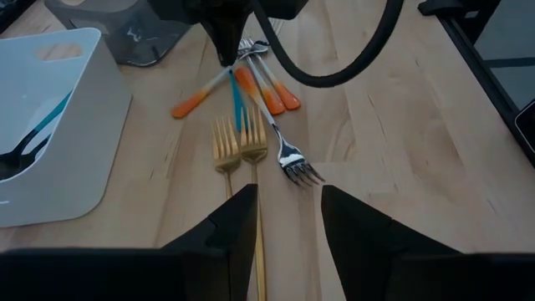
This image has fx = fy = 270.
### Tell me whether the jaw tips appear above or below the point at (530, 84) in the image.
Below

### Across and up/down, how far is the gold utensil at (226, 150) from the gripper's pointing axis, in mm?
Left: 56 mm and down: 37 mm

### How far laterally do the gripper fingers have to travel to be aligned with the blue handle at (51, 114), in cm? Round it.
Left: 24 cm

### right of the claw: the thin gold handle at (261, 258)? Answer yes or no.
No

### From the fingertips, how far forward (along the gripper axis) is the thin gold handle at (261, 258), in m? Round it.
Approx. 0.08 m

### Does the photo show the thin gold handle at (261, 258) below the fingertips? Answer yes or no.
Yes

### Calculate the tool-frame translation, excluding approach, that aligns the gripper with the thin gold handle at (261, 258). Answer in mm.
Left: 17 mm and down: 97 mm

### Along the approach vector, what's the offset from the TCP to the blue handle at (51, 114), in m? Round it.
Approx. 0.18 m

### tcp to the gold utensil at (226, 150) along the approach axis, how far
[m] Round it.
Approx. 0.17 m

